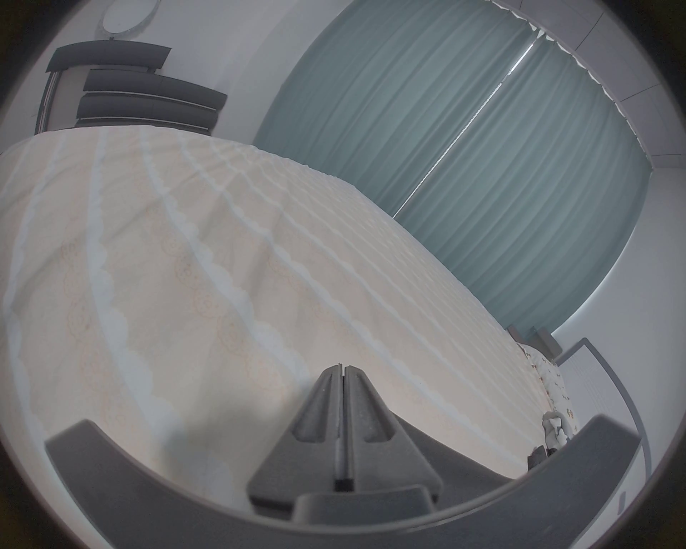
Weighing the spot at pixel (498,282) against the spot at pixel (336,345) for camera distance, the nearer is the spot at pixel (336,345).
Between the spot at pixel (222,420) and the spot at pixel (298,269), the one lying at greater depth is the spot at pixel (298,269).
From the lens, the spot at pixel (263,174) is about 33.8 cm away.
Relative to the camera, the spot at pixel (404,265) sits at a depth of 43.6 cm.
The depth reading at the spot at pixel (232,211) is 18.9 cm.
